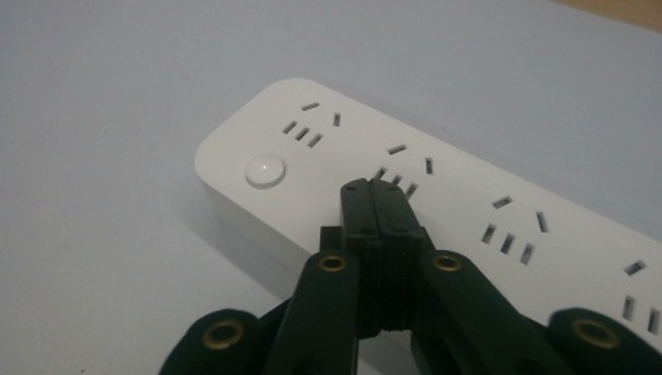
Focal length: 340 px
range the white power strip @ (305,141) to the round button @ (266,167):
0.02 metres.
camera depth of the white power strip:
0.14 metres.
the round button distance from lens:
0.13 metres.
